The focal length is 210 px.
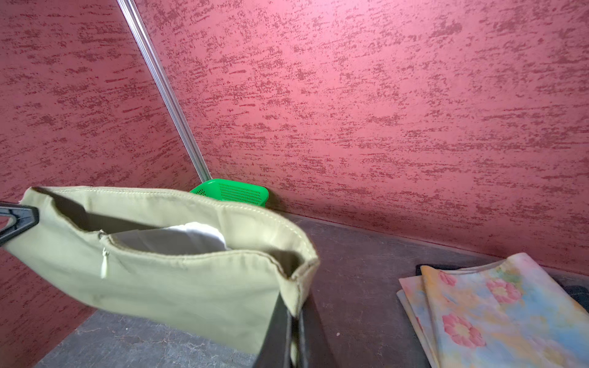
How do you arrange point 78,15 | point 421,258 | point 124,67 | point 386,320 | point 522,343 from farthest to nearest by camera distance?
point 124,67
point 78,15
point 421,258
point 386,320
point 522,343

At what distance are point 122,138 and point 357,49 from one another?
2.434ft

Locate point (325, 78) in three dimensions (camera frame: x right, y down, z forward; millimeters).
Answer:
(80, -215, 477)

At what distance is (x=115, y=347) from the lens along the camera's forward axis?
50.3cm

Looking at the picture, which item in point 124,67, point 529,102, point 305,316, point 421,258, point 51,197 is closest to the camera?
point 305,316

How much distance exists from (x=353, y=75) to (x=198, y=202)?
434mm

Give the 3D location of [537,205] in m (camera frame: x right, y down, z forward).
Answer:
(0.490, 0.050, 0.412)

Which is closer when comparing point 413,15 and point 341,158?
point 413,15

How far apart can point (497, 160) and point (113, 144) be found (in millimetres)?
1003

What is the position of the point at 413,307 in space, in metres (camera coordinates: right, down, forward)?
(0.241, 0.236, 0.405)

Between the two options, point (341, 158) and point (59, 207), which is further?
point (341, 158)

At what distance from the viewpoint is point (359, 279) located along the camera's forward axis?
51.2cm

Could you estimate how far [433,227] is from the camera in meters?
0.541

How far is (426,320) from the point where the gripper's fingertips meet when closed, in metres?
0.426

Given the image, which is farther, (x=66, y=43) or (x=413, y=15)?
(x=66, y=43)

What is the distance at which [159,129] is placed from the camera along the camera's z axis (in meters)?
0.773

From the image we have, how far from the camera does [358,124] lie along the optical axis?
495mm

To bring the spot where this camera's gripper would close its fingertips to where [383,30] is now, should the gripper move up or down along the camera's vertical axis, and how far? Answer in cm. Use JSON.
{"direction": "up", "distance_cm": 30.8}

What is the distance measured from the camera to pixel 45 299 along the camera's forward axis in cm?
56.1

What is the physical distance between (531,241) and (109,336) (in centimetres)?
102.2

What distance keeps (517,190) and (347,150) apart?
0.345 meters

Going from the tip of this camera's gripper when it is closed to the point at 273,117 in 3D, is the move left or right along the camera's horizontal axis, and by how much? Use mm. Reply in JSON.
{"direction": "left", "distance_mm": 49}

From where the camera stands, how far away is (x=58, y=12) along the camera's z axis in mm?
535

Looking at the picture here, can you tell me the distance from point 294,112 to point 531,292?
560 millimetres

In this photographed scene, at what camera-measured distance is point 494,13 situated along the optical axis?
0.313 metres

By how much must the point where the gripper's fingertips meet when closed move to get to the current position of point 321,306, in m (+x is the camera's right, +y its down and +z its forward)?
(0.071, 0.227, 0.384)

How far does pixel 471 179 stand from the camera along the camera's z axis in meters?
0.443
